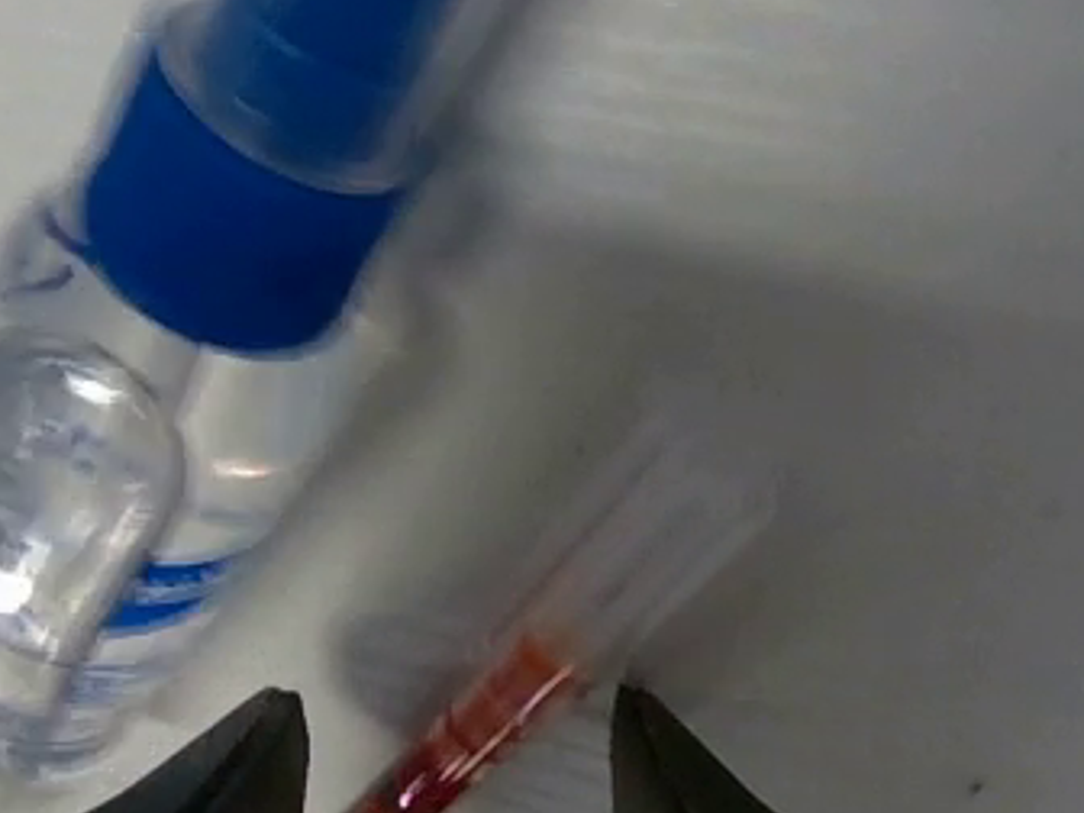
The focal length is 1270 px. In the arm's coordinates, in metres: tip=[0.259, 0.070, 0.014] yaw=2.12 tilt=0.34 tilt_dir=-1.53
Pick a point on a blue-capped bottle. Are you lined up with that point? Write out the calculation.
Blue-capped bottle: pixel (156, 385)
Where the gripper would land: (471, 691)
Gap right in the picture ≈ -0.019 m
Gap up in the picture ≈ 0.054 m
Picture right, in the arm's axes = (cos(yaw), sin(yaw)) = (cos(2.12), sin(2.12)) = (-0.522, 0.853)
Picture up, in the arm's axes = (-sin(yaw), cos(yaw)) = (-0.853, -0.522)
Move = gap right * picture right + gap up * picture up = -0.019 * (-0.522, 0.853) + 0.054 * (-0.853, -0.522) = (-0.036, -0.044) m
Target = tip + move = (0.259, 0.070) + (-0.036, -0.044) = (0.223, 0.026) m
Length of the move = sqrt((-0.036)^2 + (-0.044)^2) = 0.057 m
Lined up (within 0.02 m)? 0.057 >= 0.02, so no
